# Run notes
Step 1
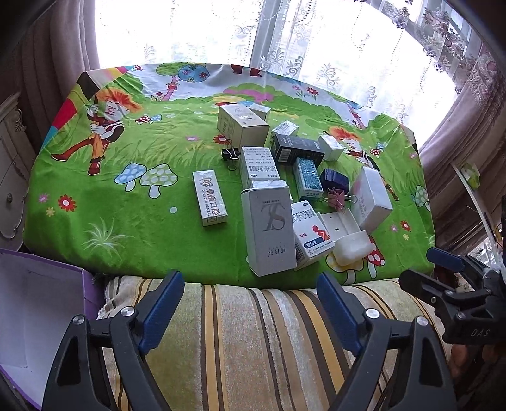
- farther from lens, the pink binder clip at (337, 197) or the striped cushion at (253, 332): The pink binder clip
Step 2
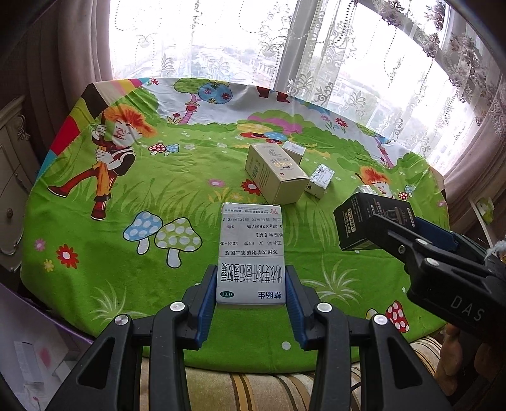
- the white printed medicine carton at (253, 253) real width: 0.039 m
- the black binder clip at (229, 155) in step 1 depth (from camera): 0.286 m
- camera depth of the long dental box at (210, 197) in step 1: 0.235 m
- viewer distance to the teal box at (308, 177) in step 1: 0.273 m
